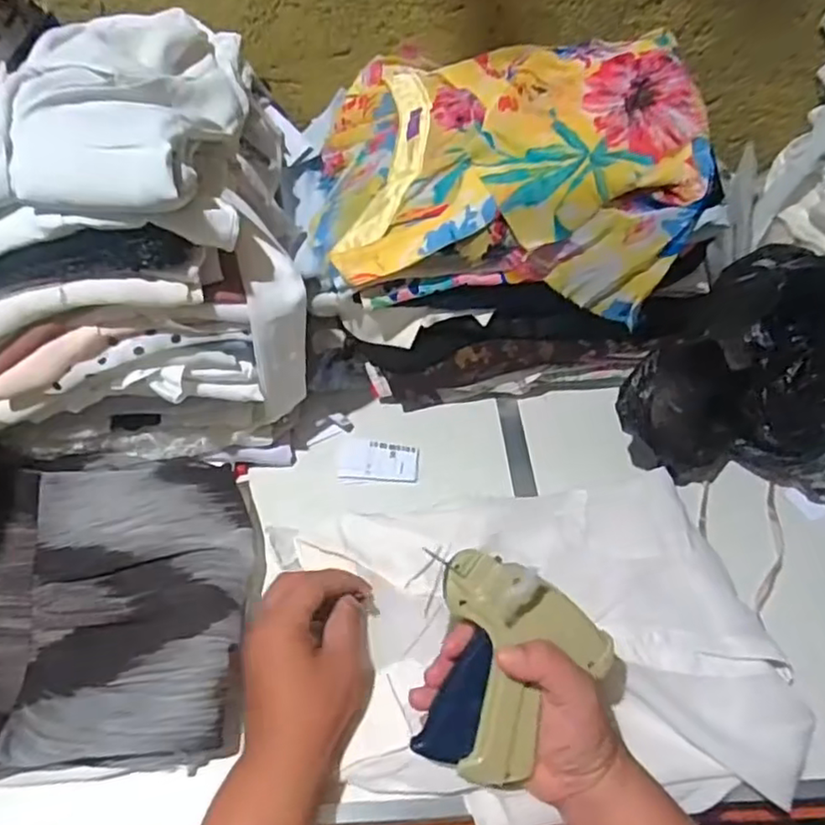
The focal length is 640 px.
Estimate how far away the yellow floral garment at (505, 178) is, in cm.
58.1
